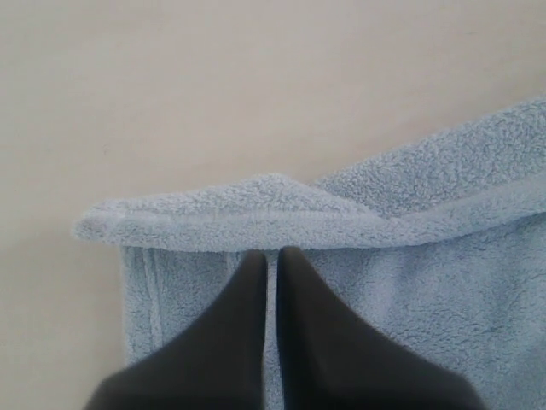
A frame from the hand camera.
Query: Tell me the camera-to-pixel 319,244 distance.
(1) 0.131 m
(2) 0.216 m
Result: 2
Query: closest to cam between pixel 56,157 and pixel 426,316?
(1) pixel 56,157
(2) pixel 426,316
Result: 2
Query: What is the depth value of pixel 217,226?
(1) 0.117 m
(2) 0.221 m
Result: 2
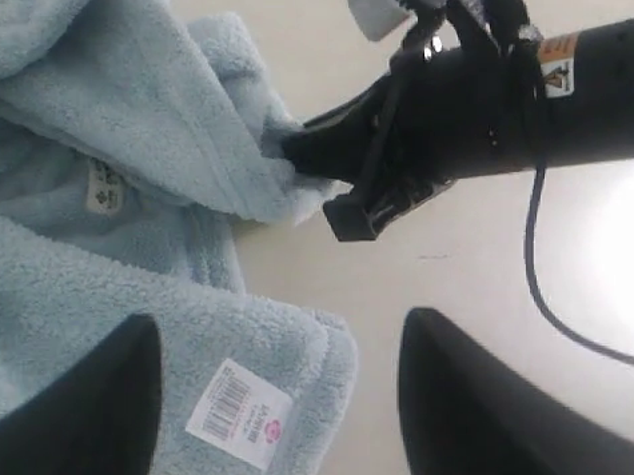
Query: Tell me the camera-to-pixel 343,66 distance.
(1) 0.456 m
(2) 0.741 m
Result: 1
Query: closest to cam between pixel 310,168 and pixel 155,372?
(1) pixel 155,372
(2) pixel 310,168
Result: 1
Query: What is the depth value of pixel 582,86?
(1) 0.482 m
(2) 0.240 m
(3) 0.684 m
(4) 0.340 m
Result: 2
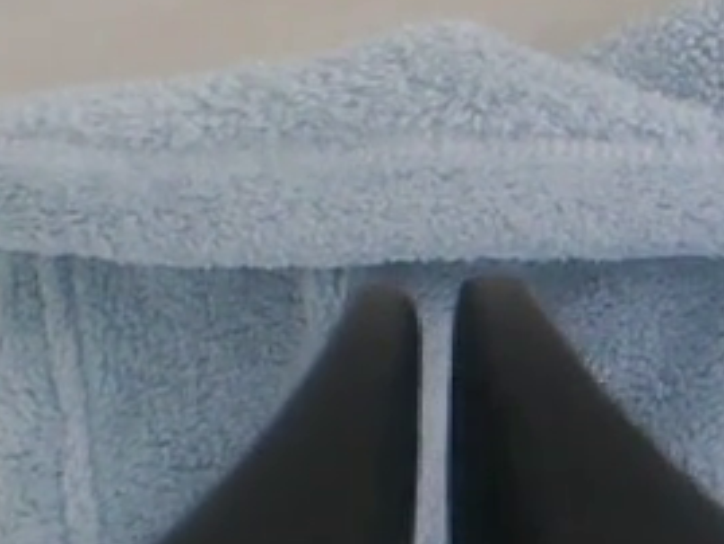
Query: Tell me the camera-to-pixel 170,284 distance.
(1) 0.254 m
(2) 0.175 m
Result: 1
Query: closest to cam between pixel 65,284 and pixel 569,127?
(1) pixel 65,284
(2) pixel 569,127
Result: 2
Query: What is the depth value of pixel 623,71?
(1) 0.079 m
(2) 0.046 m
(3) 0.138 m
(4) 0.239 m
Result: 4
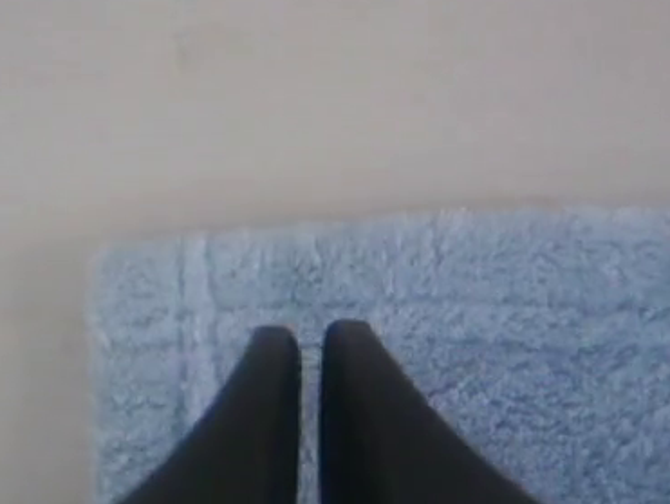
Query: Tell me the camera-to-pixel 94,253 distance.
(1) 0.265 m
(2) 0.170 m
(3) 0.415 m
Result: 2
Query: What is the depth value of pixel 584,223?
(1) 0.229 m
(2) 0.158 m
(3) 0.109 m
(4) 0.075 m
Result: 2
